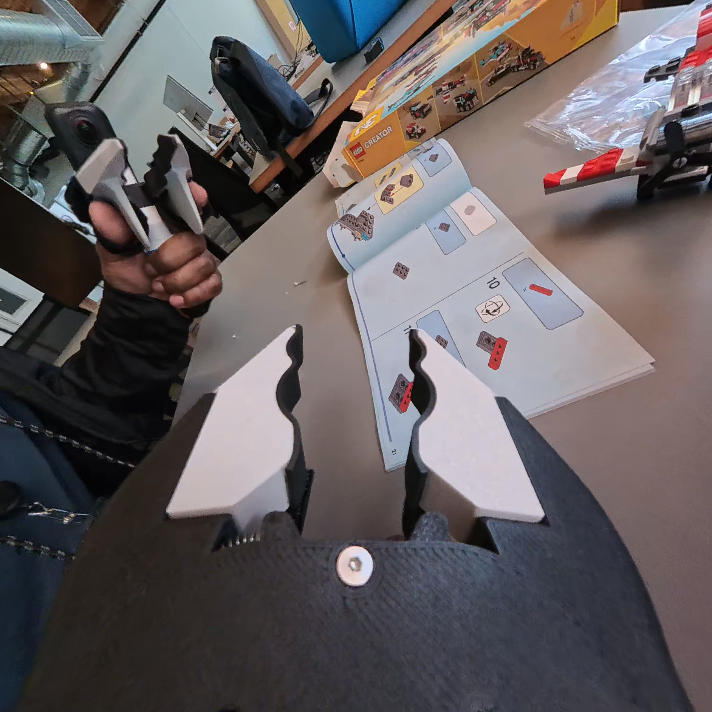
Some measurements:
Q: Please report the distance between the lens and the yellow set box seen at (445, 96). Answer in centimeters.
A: The camera is 31.6 cm from the yellow set box seen at (445, 96).
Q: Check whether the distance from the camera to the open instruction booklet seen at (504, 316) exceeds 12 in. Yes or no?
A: No.
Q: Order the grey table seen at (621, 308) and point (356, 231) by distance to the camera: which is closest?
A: Closer: the grey table seen at (621, 308)
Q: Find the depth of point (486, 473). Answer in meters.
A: Its depth is about 0.071 m.
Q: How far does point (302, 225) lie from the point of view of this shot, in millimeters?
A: Somewhere near 456 mm.
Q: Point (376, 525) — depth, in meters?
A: It's 0.155 m away.
